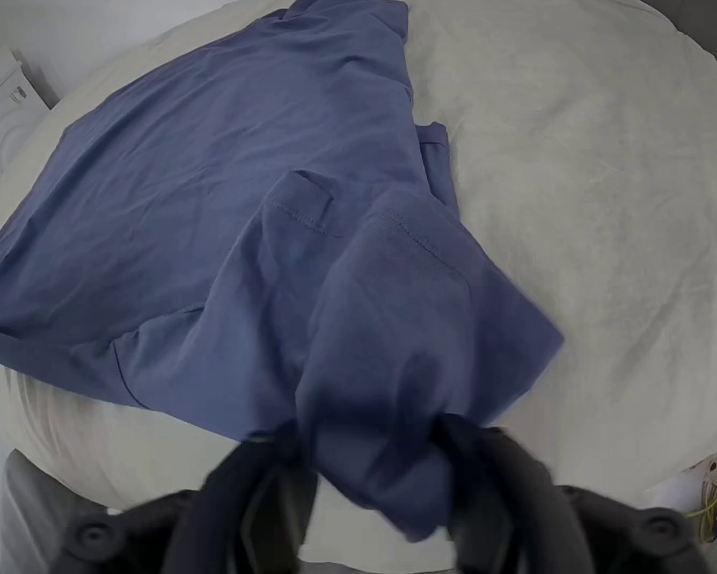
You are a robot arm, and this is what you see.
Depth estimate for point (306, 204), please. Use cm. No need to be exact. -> 14 centimetres
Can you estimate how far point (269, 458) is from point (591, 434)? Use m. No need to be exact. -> 0.13 metres
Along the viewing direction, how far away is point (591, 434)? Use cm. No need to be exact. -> 10 centimetres
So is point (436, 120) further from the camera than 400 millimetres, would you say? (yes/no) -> No
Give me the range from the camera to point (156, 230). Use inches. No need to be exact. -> 7 inches
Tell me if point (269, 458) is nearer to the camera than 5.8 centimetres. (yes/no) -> No
